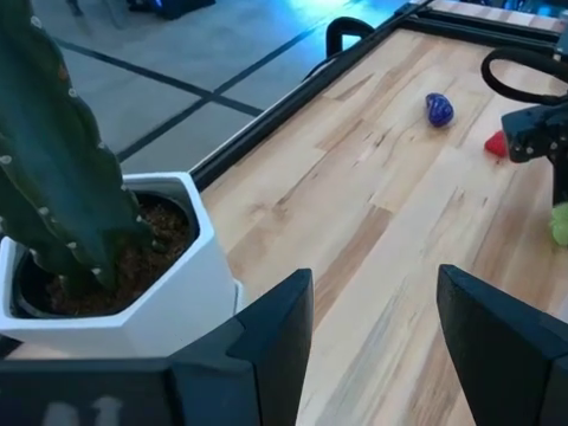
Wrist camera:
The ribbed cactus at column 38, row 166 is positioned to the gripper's left.
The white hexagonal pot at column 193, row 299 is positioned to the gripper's left.
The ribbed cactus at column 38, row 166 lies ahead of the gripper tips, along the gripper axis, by 78 millimetres.
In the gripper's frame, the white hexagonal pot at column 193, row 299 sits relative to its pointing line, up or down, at 87 millimetres down.
